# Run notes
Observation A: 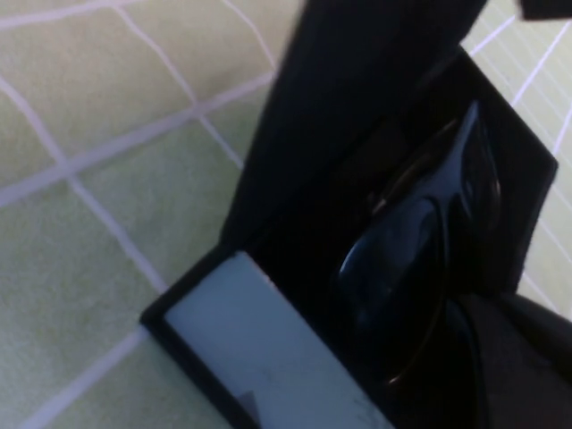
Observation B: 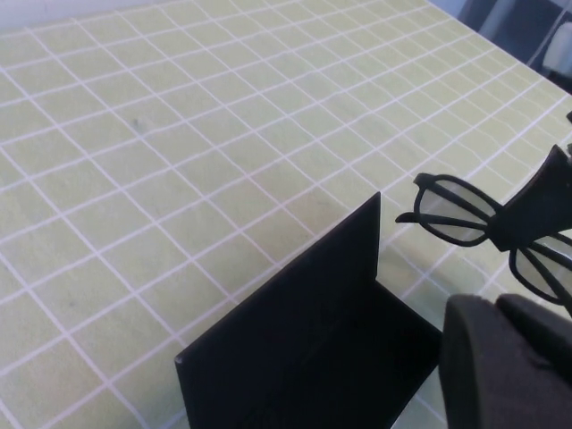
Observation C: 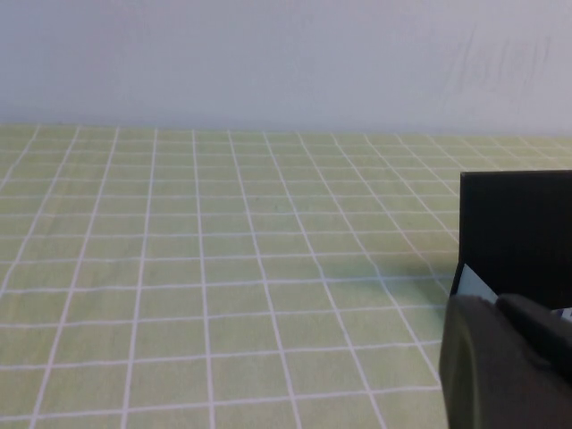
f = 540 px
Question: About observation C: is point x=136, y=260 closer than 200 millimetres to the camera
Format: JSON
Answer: {"estimate": false}

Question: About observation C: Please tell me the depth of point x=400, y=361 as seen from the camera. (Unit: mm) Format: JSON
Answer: {"estimate_mm": 375}

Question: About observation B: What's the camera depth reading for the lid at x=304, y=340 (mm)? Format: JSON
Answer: {"estimate_mm": 314}

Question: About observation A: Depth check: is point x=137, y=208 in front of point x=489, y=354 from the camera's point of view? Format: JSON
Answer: {"estimate": false}

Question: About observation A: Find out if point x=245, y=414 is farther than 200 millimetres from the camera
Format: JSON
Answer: {"estimate": false}

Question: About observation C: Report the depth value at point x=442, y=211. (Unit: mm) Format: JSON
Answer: {"estimate_mm": 583}

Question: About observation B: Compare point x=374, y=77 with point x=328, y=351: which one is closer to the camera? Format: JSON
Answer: {"estimate": "point x=328, y=351"}

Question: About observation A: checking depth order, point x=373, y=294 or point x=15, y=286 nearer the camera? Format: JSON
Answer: {"estimate": "point x=15, y=286"}

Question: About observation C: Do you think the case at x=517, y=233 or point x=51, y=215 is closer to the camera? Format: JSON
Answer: {"estimate": "case at x=517, y=233"}

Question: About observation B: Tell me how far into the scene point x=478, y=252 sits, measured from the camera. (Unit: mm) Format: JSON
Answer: {"estimate_mm": 465}

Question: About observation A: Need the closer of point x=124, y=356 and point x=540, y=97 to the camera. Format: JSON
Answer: {"estimate": "point x=124, y=356"}

